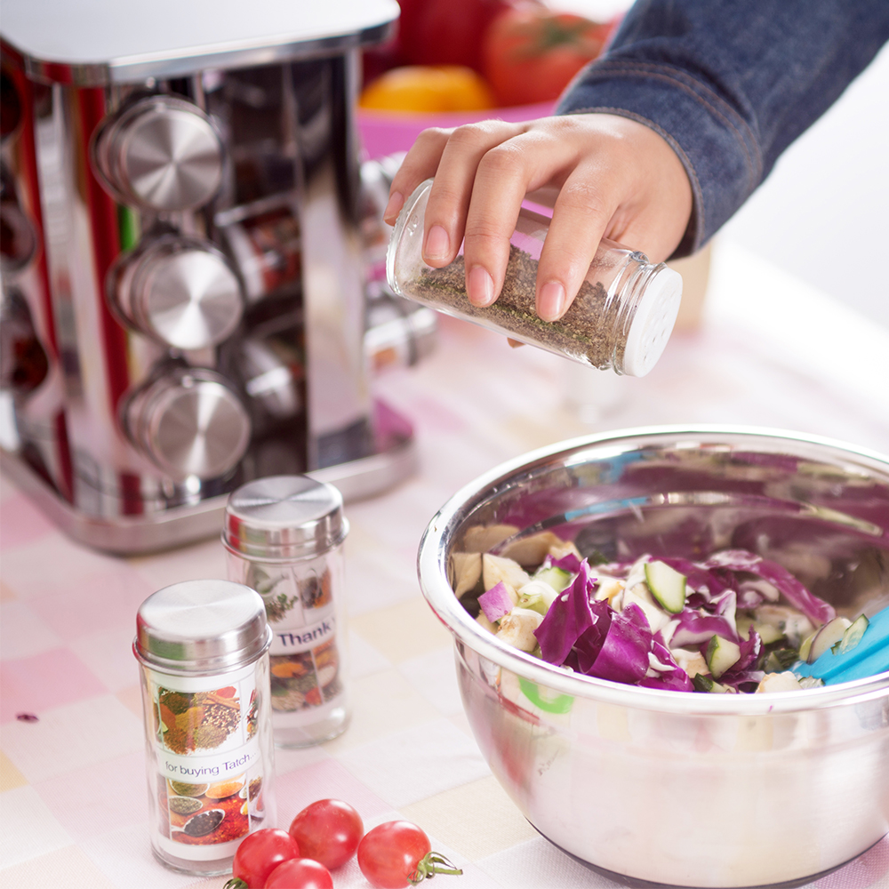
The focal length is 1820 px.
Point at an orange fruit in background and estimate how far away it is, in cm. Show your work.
Position in the image: (428, 90)
Endpoints: (362, 92), (490, 88)
Size in pixels = √((490 - 362)² + (92 - 88)²) = 128 px
Physical size ≈ 7.2 cm
Depth = focal length · physical size / size in pixels = 1820 · 7.2 / 128 = 102.4 cm
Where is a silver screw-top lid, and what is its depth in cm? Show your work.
Position in the image: (202, 628)
Endpoints: (136, 633), (266, 622)
Size in pixels = √((266 - 136)² + (633 - 622)²) = 130 px
Physical size ≈ 4.2 cm
Depth = focal length · physical size / size in pixels = 1820 · 4.2 / 130 = 58.8 cm
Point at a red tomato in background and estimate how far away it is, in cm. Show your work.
Position in the image: (538, 52)
Endpoints: (484, 74), (612, 24)
Size in pixels = √((612 - 484)² + (74 - 24)²) = 137 px
Physical size ≈ 7.9 cm
Depth = focal length · physical size / size in pixels = 1820 · 7.9 / 137 = 104.9 cm
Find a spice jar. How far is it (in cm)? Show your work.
Position in the image: (204, 722)
Endpoints: (204, 580), (207, 874)
Size in pixels = √((207 - 204)² + (874 - 580)²) = 294 px
Physical size ≈ 9.6 cm
Depth = focal length · physical size / size in pixels = 1820 · 9.6 / 294 = 59.4 cm
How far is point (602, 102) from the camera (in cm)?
72.5
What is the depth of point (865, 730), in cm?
54.5
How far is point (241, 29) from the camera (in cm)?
75.6
